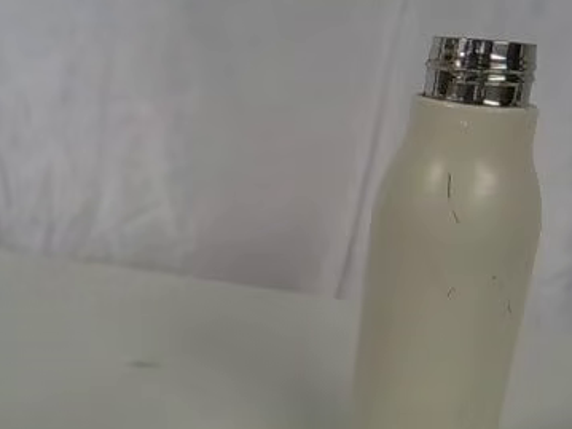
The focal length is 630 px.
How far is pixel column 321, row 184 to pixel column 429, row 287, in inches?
14.8
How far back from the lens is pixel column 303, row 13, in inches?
22.4
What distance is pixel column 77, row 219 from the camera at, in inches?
26.8
